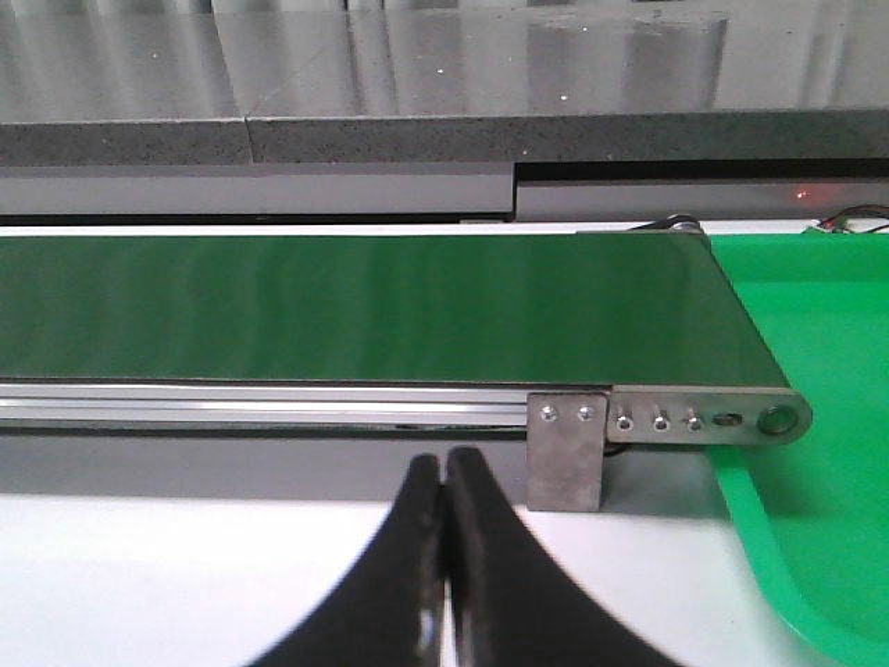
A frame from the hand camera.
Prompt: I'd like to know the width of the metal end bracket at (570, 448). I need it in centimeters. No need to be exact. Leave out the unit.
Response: 3

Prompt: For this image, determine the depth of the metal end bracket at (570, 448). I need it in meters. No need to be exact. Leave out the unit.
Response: 0.30

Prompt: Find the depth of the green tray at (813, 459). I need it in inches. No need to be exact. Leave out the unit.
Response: 13

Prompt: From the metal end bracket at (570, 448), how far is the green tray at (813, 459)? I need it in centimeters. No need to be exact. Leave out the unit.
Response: 13

